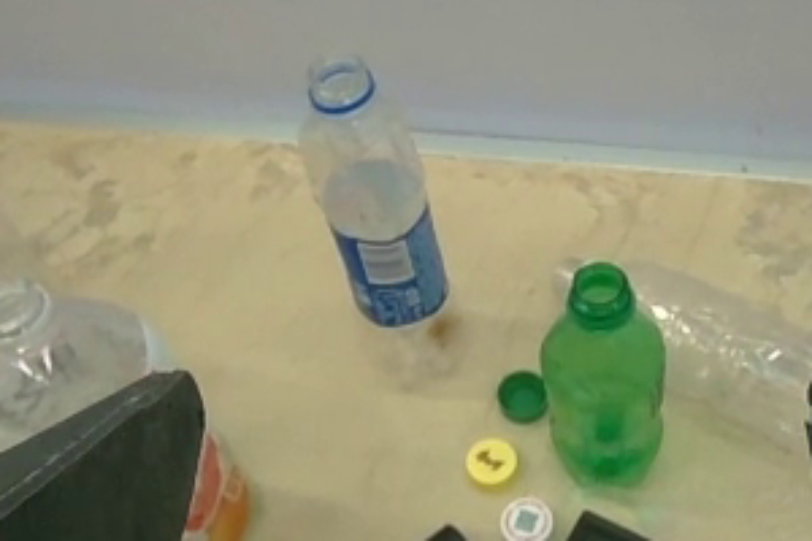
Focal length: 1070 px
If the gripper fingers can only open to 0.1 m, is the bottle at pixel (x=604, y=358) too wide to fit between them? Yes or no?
No.
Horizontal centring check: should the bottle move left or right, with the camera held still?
Left.
